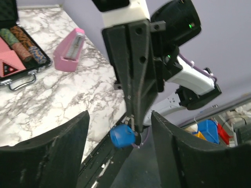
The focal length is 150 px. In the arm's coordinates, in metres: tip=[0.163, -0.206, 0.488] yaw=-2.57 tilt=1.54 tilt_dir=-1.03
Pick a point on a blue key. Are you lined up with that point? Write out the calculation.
Blue key: pixel (123, 136)
Going straight down, the gripper lands at: (30, 180)
Offset right in the image ≈ 0.014 m
Offset up in the image ≈ -0.014 m, after correcting for the viewing angle (in raw pixels, the point is above the landing spot)
Image right, in the arm's axes = (cos(yaw), sin(yaw)) = (cos(-2.57), sin(-2.57)) = (-0.841, -0.541)
Image up, in the arm's axes = (-sin(yaw), cos(yaw)) = (0.541, -0.841)
Move = offset right × image right + offset up × image up = 0.014 × (-0.841, -0.541) + (-0.014) × (0.541, -0.841) = (-0.019, 0.004) m
New position = tip + move = (0.163, -0.206) + (-0.019, 0.004) = (0.144, -0.202) m
Length of the move = √((-0.019)² + 0.004²) = 0.019 m
Lined up (within 0.02 m)? 0.019 < 0.02, so yes
